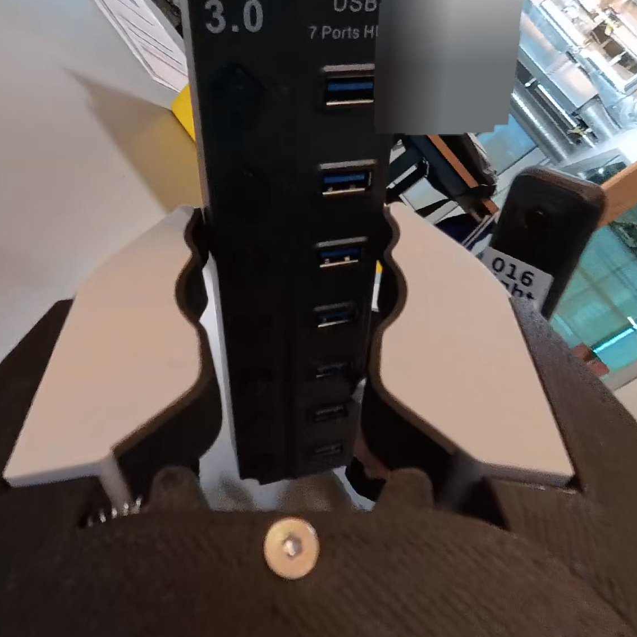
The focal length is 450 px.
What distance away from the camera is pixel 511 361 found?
0.269 ft

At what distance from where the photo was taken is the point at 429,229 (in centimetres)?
11.2

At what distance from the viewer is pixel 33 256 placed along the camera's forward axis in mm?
183

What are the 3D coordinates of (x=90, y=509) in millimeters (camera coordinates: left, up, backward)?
(30, -24, -63)

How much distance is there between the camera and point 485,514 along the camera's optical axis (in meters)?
0.07

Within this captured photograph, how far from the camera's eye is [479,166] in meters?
1.63

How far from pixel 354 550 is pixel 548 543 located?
0.02 metres

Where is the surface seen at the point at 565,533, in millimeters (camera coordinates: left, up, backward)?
(-30, -25, -62)

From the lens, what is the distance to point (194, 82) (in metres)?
0.09

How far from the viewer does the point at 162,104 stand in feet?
1.39

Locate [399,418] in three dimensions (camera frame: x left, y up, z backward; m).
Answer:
(-0.012, -0.014, -0.074)

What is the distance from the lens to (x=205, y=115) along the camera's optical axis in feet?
0.31

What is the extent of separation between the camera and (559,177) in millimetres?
219
